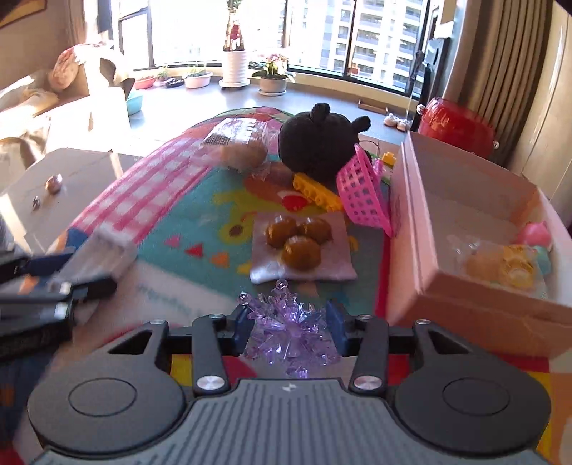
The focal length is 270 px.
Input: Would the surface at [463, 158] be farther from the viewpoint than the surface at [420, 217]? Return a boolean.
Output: true
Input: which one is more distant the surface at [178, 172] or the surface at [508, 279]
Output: surface at [178, 172]
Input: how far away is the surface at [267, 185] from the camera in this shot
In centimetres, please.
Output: 27.7
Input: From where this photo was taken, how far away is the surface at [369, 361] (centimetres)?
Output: 6.7
